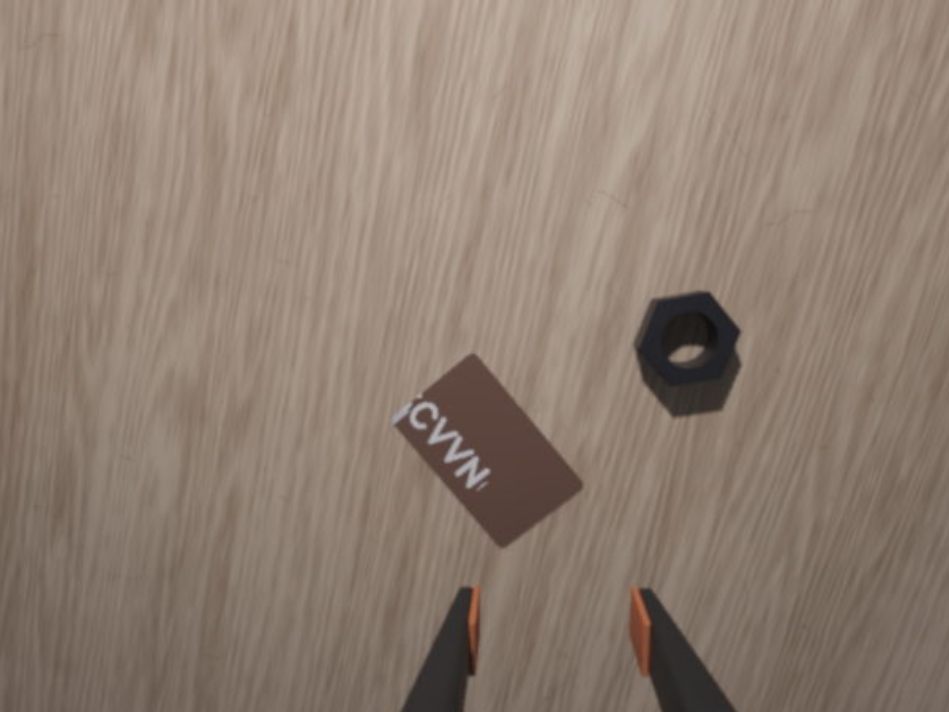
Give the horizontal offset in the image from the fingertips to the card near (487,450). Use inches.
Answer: Left: 1.0 inches
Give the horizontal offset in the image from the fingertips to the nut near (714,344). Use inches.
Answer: Right: 3.0 inches
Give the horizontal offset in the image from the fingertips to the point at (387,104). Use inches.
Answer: Left: 2.7 inches
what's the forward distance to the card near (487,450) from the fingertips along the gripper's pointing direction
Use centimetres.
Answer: Roughly 14.2 centimetres
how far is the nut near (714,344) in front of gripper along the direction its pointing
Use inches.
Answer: Roughly 4.8 inches
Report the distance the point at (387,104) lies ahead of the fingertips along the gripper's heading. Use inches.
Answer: Roughly 5.8 inches
